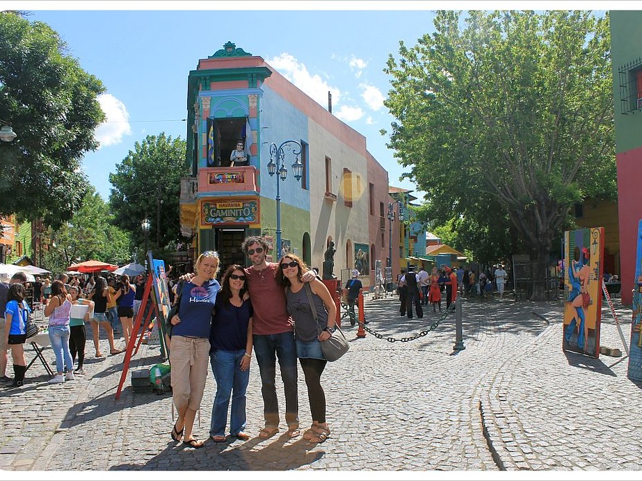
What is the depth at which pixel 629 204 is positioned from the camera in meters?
18.7

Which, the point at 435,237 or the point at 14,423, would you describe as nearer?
the point at 14,423

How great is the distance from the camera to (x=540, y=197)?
82.3 feet

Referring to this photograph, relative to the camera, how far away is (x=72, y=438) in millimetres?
5825

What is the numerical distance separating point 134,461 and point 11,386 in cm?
451

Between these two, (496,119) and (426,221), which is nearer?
(496,119)

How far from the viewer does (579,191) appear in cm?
2284

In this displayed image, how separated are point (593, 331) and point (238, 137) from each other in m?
16.3

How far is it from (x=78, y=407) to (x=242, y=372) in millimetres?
2637

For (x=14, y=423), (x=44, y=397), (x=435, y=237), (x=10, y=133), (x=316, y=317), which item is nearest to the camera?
(x=316, y=317)

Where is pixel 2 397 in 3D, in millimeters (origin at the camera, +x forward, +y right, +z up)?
(7916, -3888, -1915)

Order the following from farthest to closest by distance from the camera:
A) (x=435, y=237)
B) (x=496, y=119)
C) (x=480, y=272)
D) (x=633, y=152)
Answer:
1. (x=435, y=237)
2. (x=480, y=272)
3. (x=496, y=119)
4. (x=633, y=152)

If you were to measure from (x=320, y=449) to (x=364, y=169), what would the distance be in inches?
1228

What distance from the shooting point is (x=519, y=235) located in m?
35.6

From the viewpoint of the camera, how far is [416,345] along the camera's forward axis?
39.1ft

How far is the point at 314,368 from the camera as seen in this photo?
5.54m

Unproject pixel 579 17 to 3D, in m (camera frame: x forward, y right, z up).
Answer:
(22.64, 9.18, 7.93)

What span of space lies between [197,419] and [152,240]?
112 feet

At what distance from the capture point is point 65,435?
234 inches

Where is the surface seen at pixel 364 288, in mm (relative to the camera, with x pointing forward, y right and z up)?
(34214, 2337, -2577)

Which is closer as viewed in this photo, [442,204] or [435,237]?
[442,204]

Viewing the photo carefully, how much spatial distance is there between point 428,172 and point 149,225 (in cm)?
1646

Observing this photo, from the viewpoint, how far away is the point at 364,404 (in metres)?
6.79
